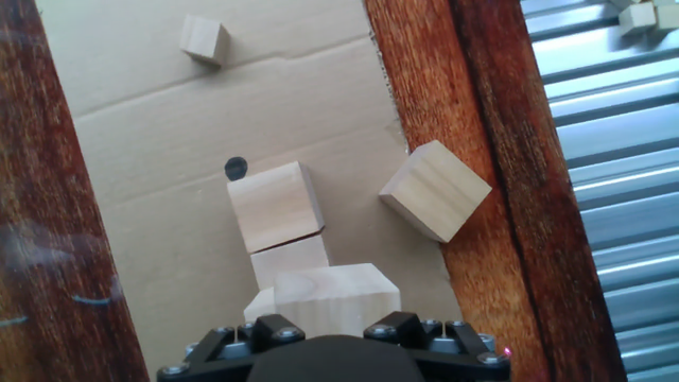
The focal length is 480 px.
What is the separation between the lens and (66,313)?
1.490ft

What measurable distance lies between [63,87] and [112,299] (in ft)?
0.664

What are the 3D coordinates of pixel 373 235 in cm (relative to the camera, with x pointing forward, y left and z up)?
(43.9, -2.9, -4.4)

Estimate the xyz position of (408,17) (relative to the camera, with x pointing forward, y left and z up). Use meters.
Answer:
(0.440, -0.061, 0.155)

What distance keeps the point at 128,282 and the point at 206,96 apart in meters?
0.187

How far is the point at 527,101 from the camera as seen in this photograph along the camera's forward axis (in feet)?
1.441

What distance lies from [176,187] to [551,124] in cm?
34.8

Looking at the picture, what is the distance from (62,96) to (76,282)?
17.6 cm

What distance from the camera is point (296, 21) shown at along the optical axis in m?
0.437

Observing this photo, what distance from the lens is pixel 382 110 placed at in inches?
17.23

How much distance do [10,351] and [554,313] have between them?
0.513 meters

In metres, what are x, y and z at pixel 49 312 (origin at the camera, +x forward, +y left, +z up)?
(0.455, 0.277, -0.119)

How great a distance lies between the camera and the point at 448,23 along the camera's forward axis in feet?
1.442

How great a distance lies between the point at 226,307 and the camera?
443 mm

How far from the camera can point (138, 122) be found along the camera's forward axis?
0.443 metres

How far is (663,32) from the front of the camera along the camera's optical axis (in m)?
0.427

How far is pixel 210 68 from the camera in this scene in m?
0.439

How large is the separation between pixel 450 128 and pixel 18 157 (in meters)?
0.405
